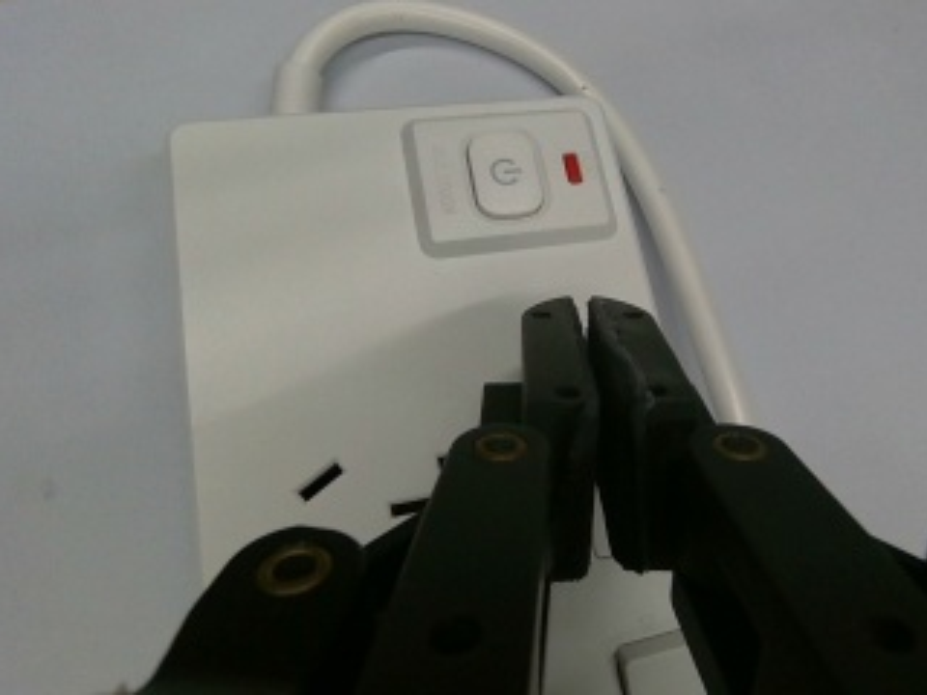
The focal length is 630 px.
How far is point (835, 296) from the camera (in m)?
0.156
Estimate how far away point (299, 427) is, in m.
0.105
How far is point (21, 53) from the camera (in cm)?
13.8
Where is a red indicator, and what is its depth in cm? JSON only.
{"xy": [572, 154], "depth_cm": 12.5}
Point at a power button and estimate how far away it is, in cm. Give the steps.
Position in the image: (502, 160)
Endpoints: (472, 182), (537, 169)
Size in the image = √((537 − 472)² + (182 − 169)²) = 66 px
Physical size ≈ 1.3 cm
Depth = focal length × physical size / size in the image = 630 × 1.3 / 66 = 12.4 cm
